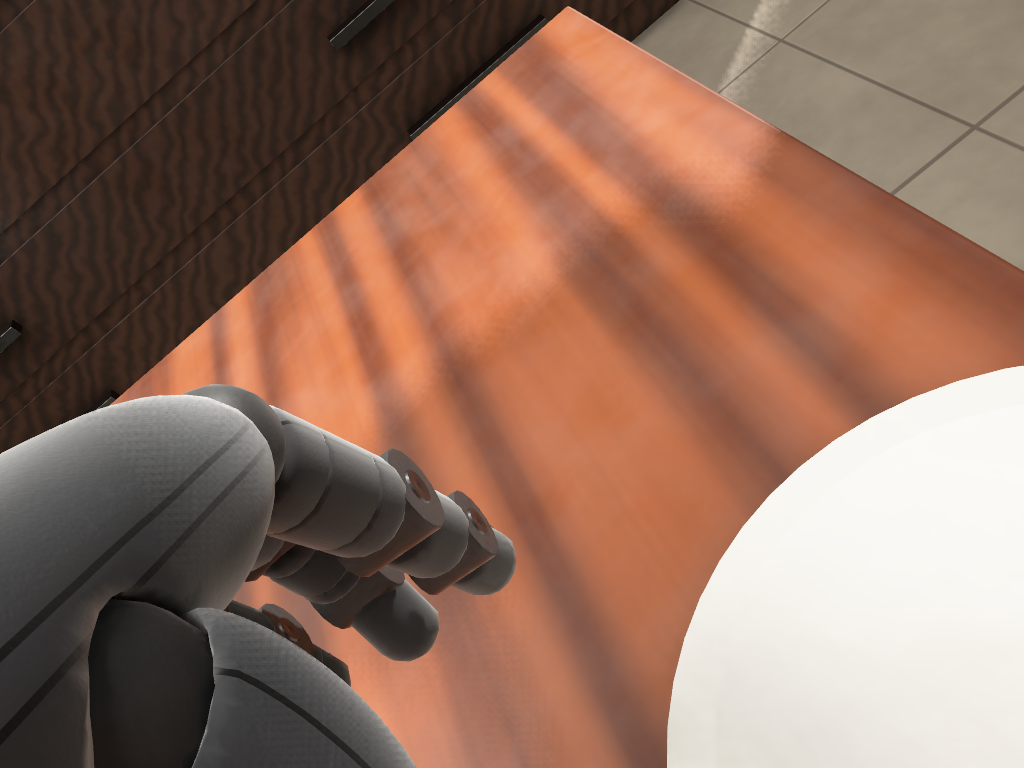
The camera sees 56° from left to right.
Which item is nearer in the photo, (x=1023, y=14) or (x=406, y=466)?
(x=406, y=466)

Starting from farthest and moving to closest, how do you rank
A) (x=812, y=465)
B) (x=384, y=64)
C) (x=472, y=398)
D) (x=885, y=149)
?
(x=384, y=64) → (x=885, y=149) → (x=472, y=398) → (x=812, y=465)

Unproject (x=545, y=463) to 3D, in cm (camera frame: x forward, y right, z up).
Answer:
(34.0, 1.2, -2.8)

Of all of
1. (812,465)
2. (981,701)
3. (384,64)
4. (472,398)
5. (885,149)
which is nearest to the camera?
(981,701)

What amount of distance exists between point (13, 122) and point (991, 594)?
190.8 centimetres

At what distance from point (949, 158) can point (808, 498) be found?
4.107 ft

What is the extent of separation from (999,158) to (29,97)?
1599 mm

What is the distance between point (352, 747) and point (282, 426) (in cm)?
6.3

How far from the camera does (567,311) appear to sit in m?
0.385

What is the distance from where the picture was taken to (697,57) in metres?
1.869

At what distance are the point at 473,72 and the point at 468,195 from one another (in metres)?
1.573

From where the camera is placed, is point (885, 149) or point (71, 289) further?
point (71, 289)

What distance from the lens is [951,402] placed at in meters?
0.251

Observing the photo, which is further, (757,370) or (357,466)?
(757,370)

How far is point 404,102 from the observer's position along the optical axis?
196.0 cm

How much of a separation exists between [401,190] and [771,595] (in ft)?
1.167

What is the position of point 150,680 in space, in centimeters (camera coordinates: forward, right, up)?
(7.9, -3.0, -2.4)

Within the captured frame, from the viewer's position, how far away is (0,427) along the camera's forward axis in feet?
6.730

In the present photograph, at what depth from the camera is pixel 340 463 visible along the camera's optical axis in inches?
5.95

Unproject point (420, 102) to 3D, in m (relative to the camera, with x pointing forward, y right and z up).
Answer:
(1.971, -0.187, 0.576)

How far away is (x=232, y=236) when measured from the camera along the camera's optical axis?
1.992m

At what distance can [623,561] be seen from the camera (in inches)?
11.62

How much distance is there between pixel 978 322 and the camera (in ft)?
0.895
